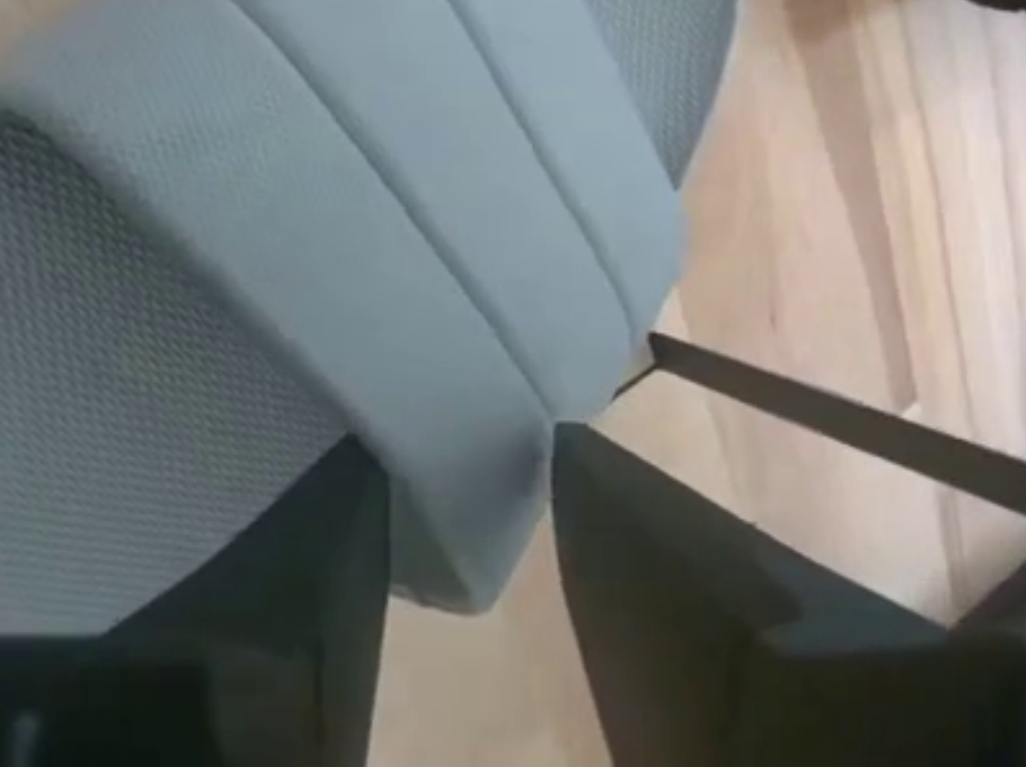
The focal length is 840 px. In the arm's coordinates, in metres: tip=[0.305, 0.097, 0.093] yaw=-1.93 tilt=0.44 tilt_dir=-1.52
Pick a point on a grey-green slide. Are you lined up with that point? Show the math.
Grey-green slide: pixel (228, 225)
Where the gripper would land: (470, 443)
Error right in the picture ≈ -0.029 m
Error up in the picture ≈ 0.030 m
Picture right, in the arm's axes = (cos(yaw), sin(yaw)) = (cos(-1.93), sin(-1.93)) = (-0.352, -0.936)
Picture up, in the arm's axes = (-sin(yaw), cos(yaw)) = (0.936, -0.352)
Move = error right × picture right + error up × picture up = -0.029 × (-0.352, -0.936) + 0.030 × (0.936, -0.352) = (0.038, 0.017) m
Goal = tip + move = (0.305, 0.097) + (0.038, 0.017) = (0.343, 0.114) m
Length of the move = √(0.038² + 0.017²) = 0.042 m
Lined up (within 0.02 m)? 0.042 ≥ 0.02, so no
